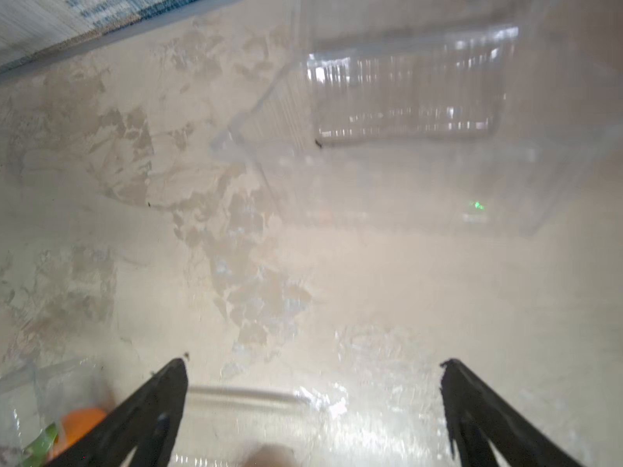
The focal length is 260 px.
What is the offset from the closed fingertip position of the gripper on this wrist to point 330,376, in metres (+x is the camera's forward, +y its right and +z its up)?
(0.126, 0.014, -0.062)

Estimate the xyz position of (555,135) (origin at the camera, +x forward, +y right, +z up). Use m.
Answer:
(0.181, 0.172, 0.064)

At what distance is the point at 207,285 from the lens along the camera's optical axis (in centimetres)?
26.1

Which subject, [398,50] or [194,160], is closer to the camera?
[398,50]

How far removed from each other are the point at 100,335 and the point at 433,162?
1.257 ft

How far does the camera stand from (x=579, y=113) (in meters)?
0.177

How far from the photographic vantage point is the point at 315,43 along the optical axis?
0.776 ft

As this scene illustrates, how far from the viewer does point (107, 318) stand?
29.9cm

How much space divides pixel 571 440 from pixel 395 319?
0.425 feet

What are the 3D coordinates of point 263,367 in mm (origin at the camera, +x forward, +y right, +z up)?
(240, -43, -114)

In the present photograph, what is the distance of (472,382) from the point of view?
8.1cm

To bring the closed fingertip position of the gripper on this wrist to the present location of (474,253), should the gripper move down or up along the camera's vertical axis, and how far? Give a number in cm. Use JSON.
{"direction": "up", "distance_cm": 3.6}

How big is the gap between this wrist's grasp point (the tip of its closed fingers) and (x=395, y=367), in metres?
0.137

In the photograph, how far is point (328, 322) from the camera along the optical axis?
0.732 ft

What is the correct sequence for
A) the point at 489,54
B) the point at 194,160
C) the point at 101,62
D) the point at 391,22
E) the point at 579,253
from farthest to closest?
the point at 101,62 → the point at 194,160 → the point at 391,22 → the point at 489,54 → the point at 579,253

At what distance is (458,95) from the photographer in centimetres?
20.0

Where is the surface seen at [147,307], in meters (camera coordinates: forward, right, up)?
(0.282, -0.175, -0.074)

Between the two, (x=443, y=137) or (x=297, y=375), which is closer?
(x=443, y=137)

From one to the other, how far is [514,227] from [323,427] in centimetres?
21.0

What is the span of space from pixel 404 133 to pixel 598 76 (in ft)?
0.421

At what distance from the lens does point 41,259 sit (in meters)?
0.336

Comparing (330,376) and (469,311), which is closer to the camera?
(469,311)

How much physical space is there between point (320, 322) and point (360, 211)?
95mm

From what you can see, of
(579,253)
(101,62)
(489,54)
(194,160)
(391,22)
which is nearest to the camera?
(579,253)

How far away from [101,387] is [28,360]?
0.422 ft

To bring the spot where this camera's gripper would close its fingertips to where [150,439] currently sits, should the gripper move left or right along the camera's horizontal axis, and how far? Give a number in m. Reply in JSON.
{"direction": "left", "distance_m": 0.051}

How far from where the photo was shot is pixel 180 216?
0.898 ft
